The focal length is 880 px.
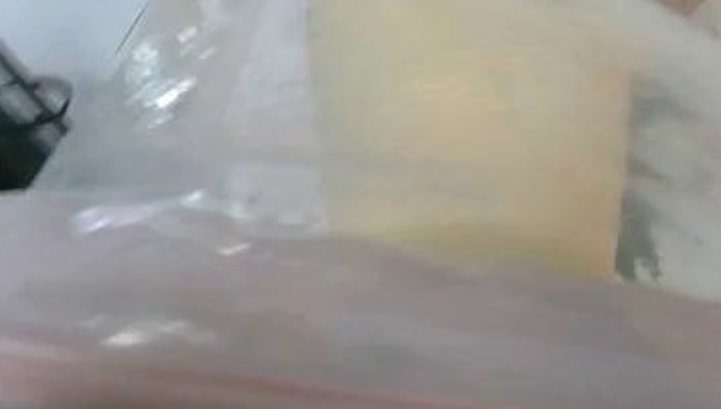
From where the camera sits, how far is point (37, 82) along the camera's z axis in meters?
0.499

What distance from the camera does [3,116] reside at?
19.34 inches

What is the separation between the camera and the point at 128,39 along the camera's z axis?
46.0 cm

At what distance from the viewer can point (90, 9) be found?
0.483m
